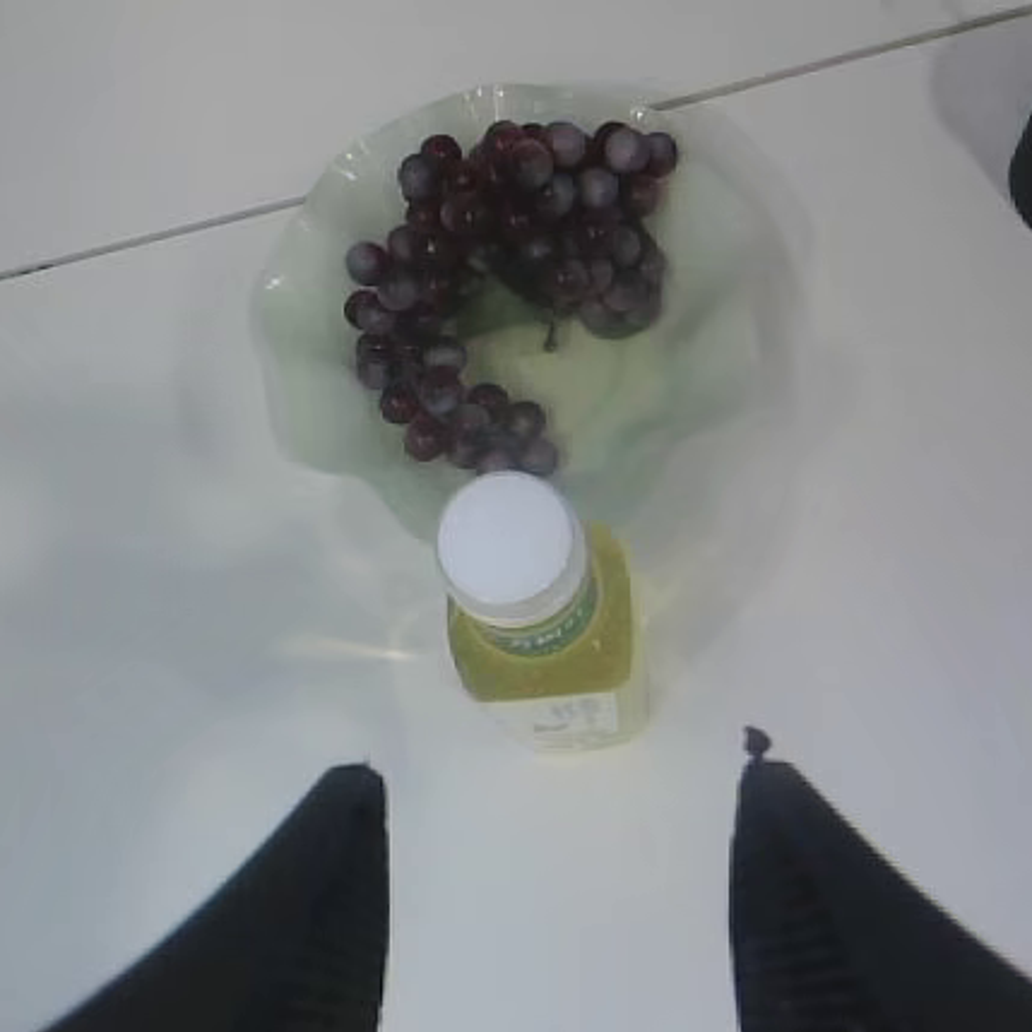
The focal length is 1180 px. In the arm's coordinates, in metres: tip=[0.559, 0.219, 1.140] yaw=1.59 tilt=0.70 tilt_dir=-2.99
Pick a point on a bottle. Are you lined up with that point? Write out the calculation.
Bottle: pixel (542, 614)
Spot straight below the gripper: (651, 917)
Gap right in the picture ≈ -0.024 m
Gap up in the picture ≈ 0.075 m
Picture right, in the arm's axes = (cos(yaw), sin(yaw)) = (cos(1.59), sin(1.59)) = (-0.019, 1.000)
Picture up, in the arm's axes = (-sin(yaw), cos(yaw)) = (-1.000, -0.019)
Move = gap right × picture right + gap up × picture up = -0.024 × (-0.019, 1.000) + 0.075 × (-1.000, -0.019) = (-0.075, -0.025) m
Target = tip + move = (0.559, 0.219) + (-0.075, -0.025) = (0.484, 0.194) m
Length of the move = √((-0.075)² + (-0.025)²) = 0.079 m
Lined up (within 0.02 m)? 0.079 ≥ 0.02, so no
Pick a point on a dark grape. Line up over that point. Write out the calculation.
Dark grape: pixel (424, 434)
Spot straight below the gripper: (651, 917)
Gap right in the picture ≈ -0.096 m
Gap up in the picture ≈ 0.205 m
Picture right, in the arm's axes = (cos(yaw), sin(yaw)) = (cos(1.59), sin(1.59)) = (-0.019, 1.000)
Picture up, in the arm's axes = (-sin(yaw), cos(yaw)) = (-1.000, -0.019)
Move = gap right × picture right + gap up × picture up = -0.096 × (-0.019, 1.000) + 0.205 × (-1.000, -0.019) = (-0.203, -0.100) m
Target = tip + move = (0.559, 0.219) + (-0.203, -0.100) = (0.356, 0.119) m
Length of the move = √((-0.203)² + (-0.100)²) = 0.226 m
Lined up before the move (within 0.02 m)? 0.226 ≥ 0.02, so no
